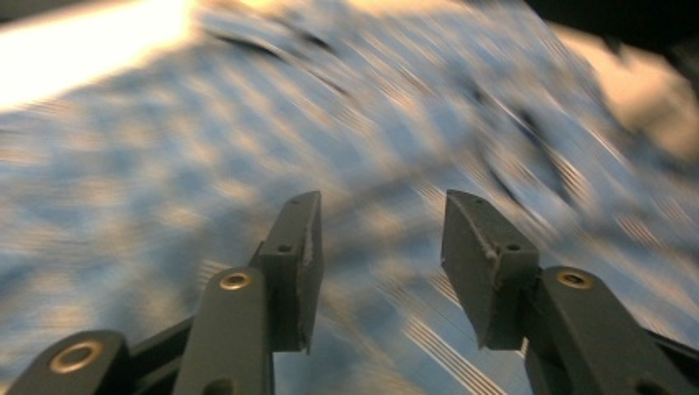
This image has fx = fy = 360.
the surface at (602, 45) / the surface at (361, 311) distance: 49.5 cm
z offset the surface at (602, 45) from the surface at (640, 244): 21.9 cm
the surface at (681, 175) depth from viewpoint: 29.8 cm
the surface at (361, 311) depth from viewpoint: 19.6 cm
the surface at (208, 300) depth estimate: 6.3 cm
the surface at (266, 153) depth: 27.4 cm
the surface at (201, 38) observed depth: 38.3 cm
